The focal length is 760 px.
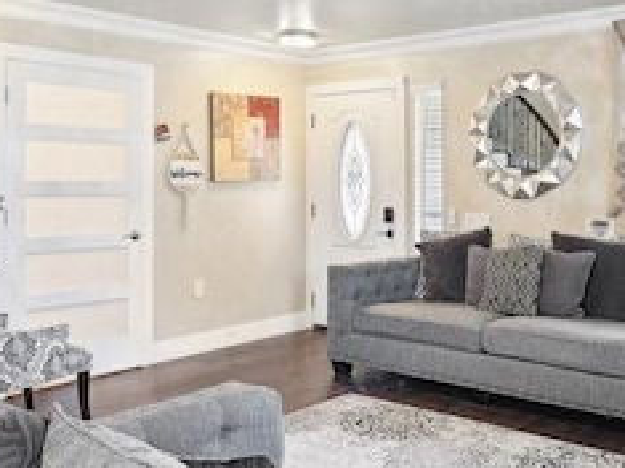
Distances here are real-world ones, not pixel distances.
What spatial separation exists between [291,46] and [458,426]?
3.35m

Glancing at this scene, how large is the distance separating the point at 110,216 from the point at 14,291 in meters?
0.76

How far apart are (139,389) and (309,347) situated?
144 centimetres

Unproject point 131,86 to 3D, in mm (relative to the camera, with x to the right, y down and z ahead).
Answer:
(-1215, -1041, 5380)

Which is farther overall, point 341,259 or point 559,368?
point 341,259

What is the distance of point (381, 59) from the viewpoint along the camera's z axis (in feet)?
19.8

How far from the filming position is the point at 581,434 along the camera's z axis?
379cm

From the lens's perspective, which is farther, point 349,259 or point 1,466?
point 349,259

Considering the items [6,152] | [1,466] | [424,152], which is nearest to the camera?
[1,466]

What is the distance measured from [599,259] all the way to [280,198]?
2893 millimetres

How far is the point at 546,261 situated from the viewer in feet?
14.5

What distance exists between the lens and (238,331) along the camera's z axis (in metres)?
6.14

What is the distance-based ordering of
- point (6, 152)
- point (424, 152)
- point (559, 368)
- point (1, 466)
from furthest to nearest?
point (424, 152)
point (6, 152)
point (559, 368)
point (1, 466)

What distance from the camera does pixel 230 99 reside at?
5.96 m

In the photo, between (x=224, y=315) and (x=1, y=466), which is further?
(x=224, y=315)

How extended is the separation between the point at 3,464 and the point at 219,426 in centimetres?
88

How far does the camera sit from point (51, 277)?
5.09 meters

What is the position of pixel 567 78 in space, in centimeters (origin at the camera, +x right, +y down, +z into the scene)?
(175, -106, 492)

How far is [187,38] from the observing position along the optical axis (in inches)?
221

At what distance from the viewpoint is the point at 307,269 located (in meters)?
6.65

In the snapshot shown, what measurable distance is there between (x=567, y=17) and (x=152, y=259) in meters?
3.30

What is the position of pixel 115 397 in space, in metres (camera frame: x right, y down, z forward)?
(-1.13, 0.95, 4.85)

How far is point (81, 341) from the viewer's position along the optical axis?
5256 millimetres
